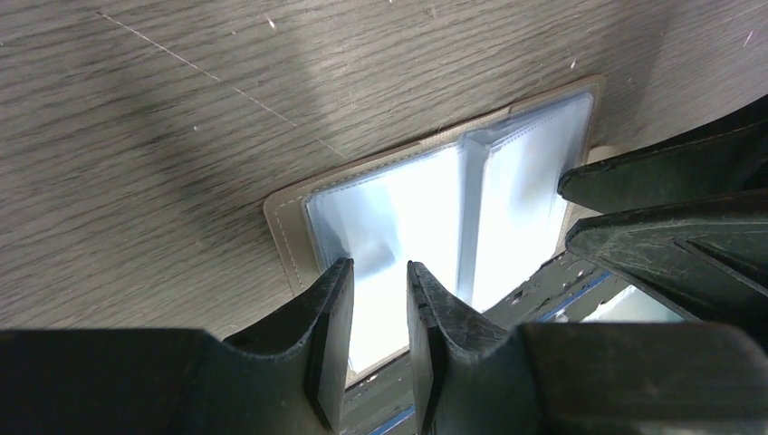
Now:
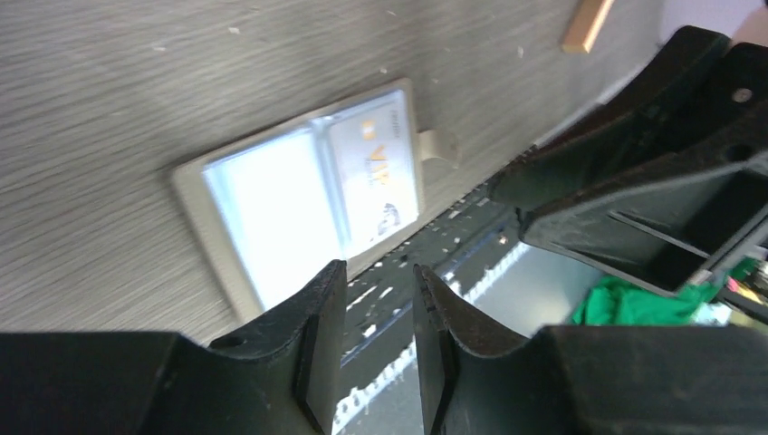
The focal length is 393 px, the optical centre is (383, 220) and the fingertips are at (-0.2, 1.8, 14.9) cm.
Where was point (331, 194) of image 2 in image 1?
[464, 227]
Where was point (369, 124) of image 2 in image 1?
[537, 139]
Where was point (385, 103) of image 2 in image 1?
[563, 111]
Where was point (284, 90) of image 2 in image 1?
[439, 91]
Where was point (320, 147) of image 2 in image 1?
[468, 174]
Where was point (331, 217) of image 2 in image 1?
[457, 254]
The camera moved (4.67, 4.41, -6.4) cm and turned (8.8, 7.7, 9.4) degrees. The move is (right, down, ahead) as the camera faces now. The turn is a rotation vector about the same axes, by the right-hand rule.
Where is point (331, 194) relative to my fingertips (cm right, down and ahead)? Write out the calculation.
Match in image 1: (464, 227)
Lens distortion: small
With the camera's turn undone = (464, 227) rotated by (-8.8, -7.7, -9.4) degrees = (416, 278)
Shift in x = 416 − 331 = 85 px
Pixels from centre = 416 − 383 = 33 px
Depth = (focal length × move right − pixels from centre × move ahead) ÷ shift = (393 × 4.67 − 33 × (-6.4)) ÷ 85 = (1835.31 − (-211.2)) ÷ 85 = 2046.51 ÷ 85 = 24.1 cm
Right of the camera = (x − centre x) × depth ÷ focal length = (331 − 383) × 24.1 ÷ 393 = -3.2 cm
Down from the camera = (y − centre y) × depth ÷ focal length = (194 − 220) × 24.1 ÷ 393 = -1.6 cm
From the fingertips = (right, down, depth) − fingertips = (-3.2, -1.6, 24.1) − (-0.2, 1.8, 14.9) = (-3.0, -3.4, 9.2) cm
Is that point where the fingertips would close? no
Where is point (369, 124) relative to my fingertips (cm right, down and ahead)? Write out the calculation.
Match in image 1: (537, 139)
Lens distortion: small
With the camera's turn undone = (537, 139) rotated by (-8.8, -7.7, -9.4) degrees = (467, 184)
Shift in x = 467 − 369 = 98 px
Pixels from centre = 467 − 383 = 84 px
Depth = (focal length × move right − pixels from centre × move ahead) ÷ shift = (393 × 4.67 − 84 × (-6.4)) ÷ 98 = (1835.31 − (-537.6)) ÷ 98 = 2372.91 ÷ 98 = 24.2 cm
Right of the camera = (x − centre x) × depth ÷ focal length = (369 − 383) × 24.2 ÷ 393 = -0.9 cm
Down from the camera = (y − centre y) × depth ÷ focal length = (124 − 220) × 24.2 ÷ 393 = -5.9 cm
From the fingertips = (right, down, depth) − fingertips = (-0.9, -5.9, 24.2) − (-0.2, 1.8, 14.9) = (-0.7, -7.7, 9.3) cm
Is that point where the fingertips would close? no
